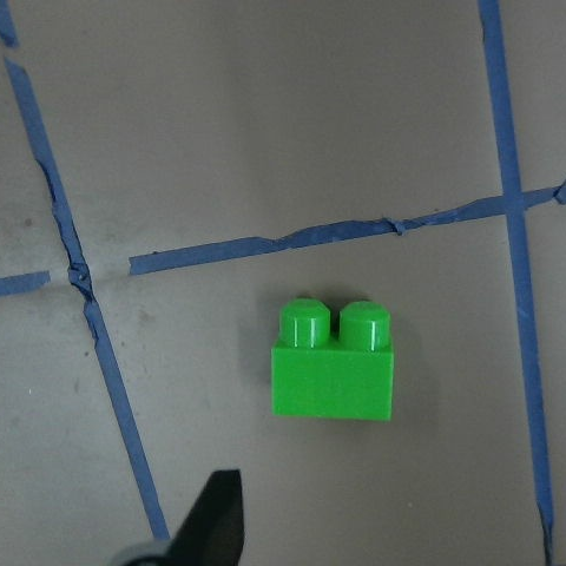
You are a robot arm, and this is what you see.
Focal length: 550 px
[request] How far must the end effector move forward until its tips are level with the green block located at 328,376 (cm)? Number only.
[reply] 12.0
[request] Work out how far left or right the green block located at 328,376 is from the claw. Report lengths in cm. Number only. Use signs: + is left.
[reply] 3.1
